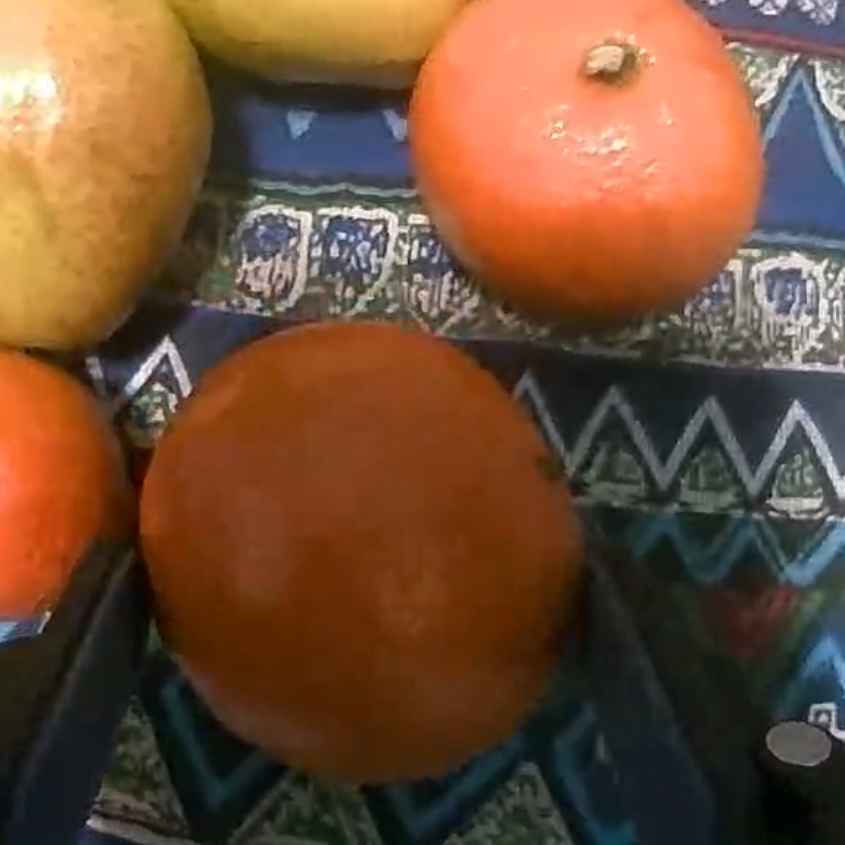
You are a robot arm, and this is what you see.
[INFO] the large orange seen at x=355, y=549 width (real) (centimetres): 5
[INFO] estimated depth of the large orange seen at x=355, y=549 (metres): 0.10
